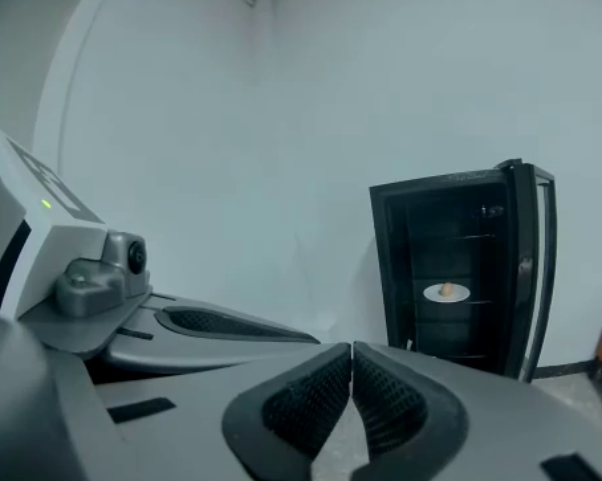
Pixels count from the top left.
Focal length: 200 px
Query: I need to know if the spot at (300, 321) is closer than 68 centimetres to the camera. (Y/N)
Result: N
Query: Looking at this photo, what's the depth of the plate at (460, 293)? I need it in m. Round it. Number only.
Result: 0.51
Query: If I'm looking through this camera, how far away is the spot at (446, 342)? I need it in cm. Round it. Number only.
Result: 70
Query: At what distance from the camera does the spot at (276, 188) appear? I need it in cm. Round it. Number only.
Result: 113
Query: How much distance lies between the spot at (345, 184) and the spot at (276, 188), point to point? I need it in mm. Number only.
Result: 411
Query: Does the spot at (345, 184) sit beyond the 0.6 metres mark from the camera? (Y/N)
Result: Y
